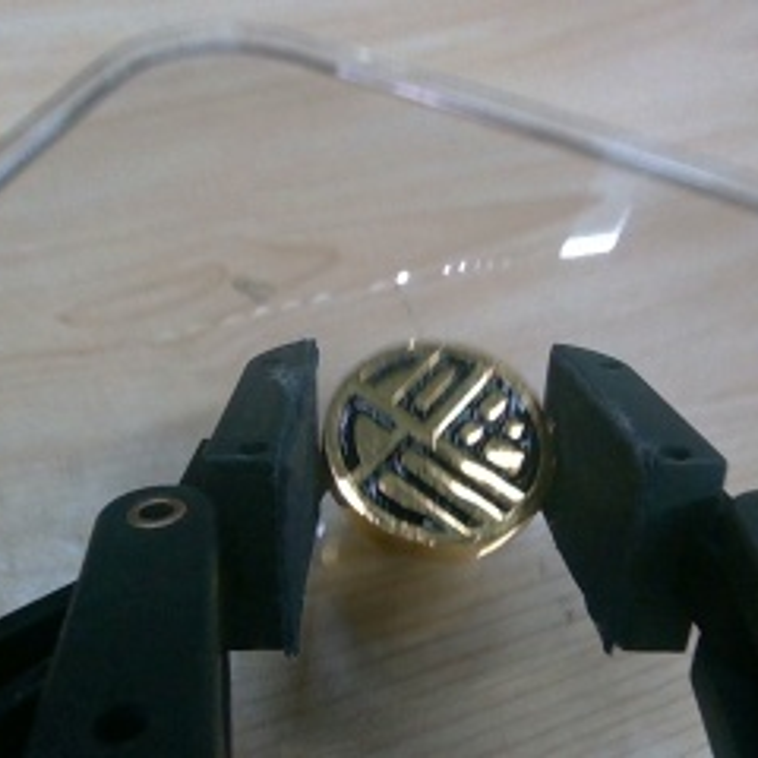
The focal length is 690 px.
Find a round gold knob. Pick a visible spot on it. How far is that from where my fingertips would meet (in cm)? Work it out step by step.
Where the fingertips would meet: pixel (431, 418), depth ≈ 11.2 cm
Round gold knob: pixel (434, 453), depth ≈ 9.0 cm
Forward = object depth − fingertip depth = 9.0 − 11.2 = -2.2 cm
Right of the fingertips ≈ -0.2 cm
Down from the fingertips ≈ 0.3 cm
Distance = √(forward² + right² + down²) = √((-2.2)² + (-0.2)² + 0.3²) = 2.2 cm
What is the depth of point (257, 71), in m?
0.195
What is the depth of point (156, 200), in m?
0.164
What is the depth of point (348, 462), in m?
0.089
